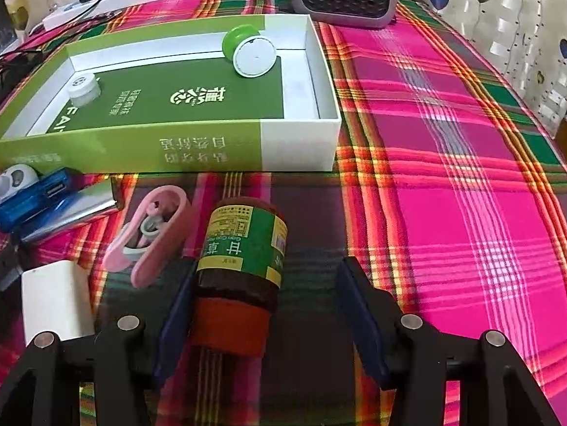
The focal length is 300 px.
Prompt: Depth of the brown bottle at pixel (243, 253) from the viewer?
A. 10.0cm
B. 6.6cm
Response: A. 10.0cm

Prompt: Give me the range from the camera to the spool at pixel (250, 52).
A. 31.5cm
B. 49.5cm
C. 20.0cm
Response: C. 20.0cm

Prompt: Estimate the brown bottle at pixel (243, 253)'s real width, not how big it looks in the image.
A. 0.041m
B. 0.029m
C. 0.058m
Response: B. 0.029m

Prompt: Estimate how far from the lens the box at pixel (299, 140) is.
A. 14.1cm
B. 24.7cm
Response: A. 14.1cm

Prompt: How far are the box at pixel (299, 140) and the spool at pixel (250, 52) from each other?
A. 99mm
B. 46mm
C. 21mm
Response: A. 99mm

